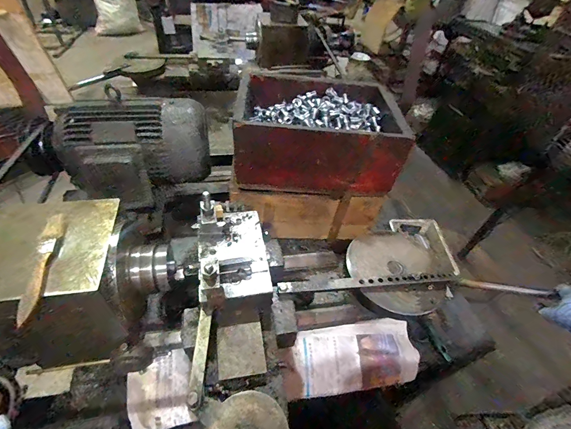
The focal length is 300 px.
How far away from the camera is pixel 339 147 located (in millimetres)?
603

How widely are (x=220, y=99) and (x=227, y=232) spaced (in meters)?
0.865

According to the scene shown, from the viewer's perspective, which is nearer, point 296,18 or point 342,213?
point 342,213

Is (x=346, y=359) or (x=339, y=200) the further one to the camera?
(x=339, y=200)

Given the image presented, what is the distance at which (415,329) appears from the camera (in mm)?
644

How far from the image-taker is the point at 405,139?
575mm

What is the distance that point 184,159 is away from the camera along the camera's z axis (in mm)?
673

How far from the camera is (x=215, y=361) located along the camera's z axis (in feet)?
1.399

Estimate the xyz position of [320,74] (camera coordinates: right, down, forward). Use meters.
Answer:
(0.115, -0.465, 1.022)

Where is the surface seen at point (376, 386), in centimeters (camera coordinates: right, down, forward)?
(17.3, 32.7, 57.1)

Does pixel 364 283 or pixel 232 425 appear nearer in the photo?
pixel 232 425

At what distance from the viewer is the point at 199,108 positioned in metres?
0.680

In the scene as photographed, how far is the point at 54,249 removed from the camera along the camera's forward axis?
1.190 ft

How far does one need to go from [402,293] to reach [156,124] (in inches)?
23.41

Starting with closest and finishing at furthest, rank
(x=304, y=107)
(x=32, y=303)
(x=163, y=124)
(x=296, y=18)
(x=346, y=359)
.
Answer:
(x=32, y=303), (x=346, y=359), (x=163, y=124), (x=304, y=107), (x=296, y=18)

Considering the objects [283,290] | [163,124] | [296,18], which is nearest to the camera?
[283,290]

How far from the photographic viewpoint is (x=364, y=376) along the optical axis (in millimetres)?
572

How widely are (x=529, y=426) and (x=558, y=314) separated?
25.6 centimetres

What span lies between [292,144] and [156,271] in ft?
1.113

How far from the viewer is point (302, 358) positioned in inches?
22.28

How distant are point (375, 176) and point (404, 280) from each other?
0.741 ft

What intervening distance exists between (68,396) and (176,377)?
0.191 meters

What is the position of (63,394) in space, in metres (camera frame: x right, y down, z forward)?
(-0.390, 0.316, 0.512)
